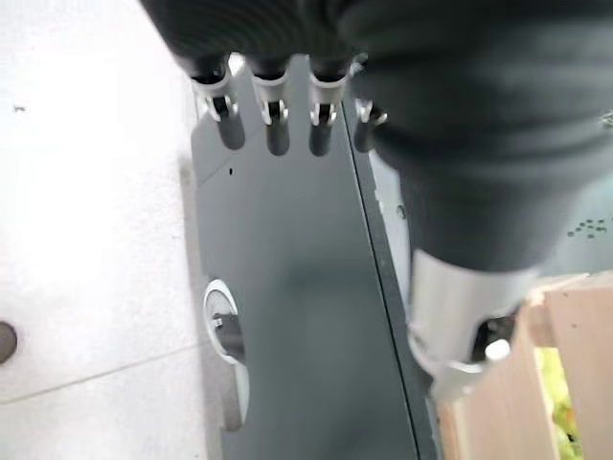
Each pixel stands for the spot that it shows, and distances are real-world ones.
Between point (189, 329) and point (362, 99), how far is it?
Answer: 56.6cm
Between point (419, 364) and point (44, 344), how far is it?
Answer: 53.8cm
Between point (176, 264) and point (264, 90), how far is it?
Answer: 49.1cm
